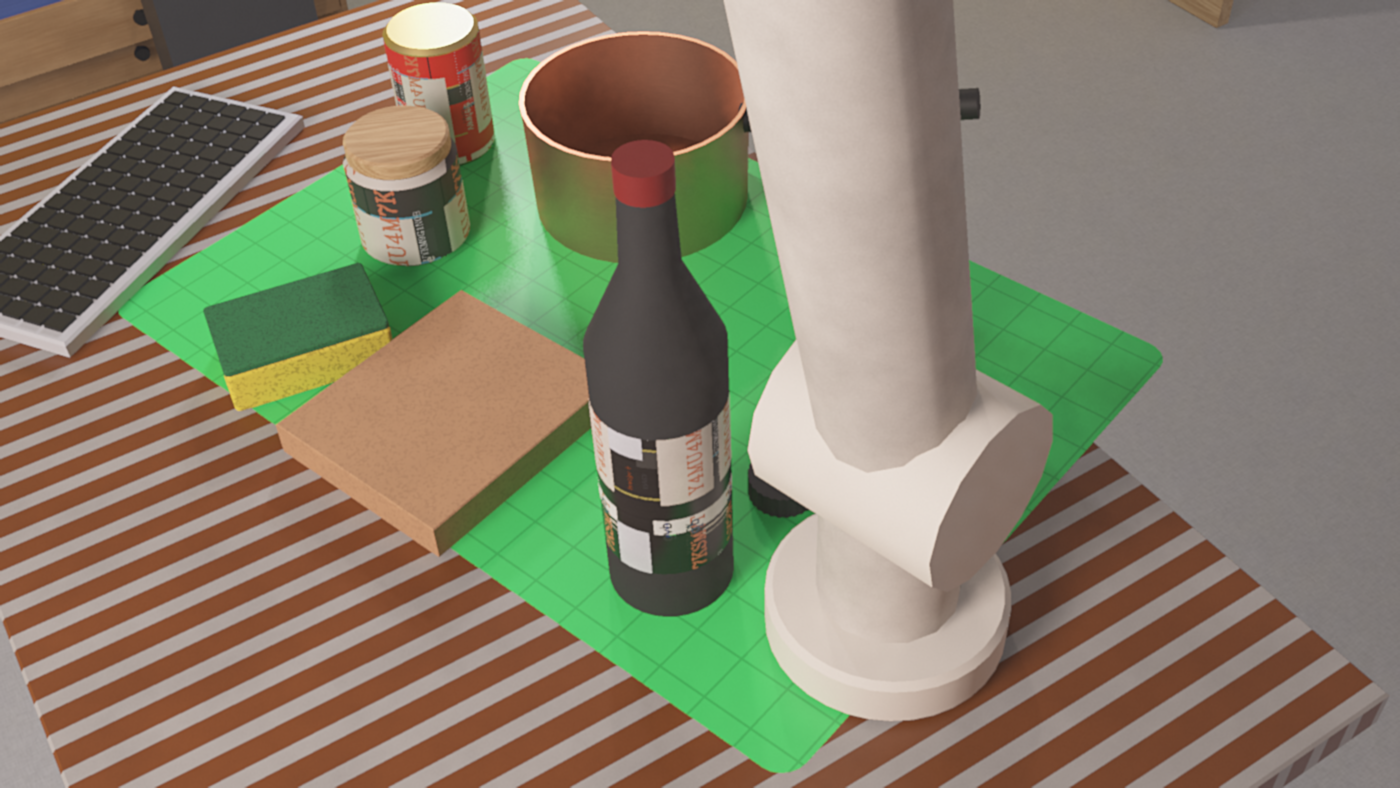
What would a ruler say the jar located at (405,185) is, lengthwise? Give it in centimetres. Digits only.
11.6
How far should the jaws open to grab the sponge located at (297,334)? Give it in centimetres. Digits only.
11.2
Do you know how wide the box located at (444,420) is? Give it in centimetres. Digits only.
17.1
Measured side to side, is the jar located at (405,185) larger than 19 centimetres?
nope
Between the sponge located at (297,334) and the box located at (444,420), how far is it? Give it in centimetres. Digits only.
13.0
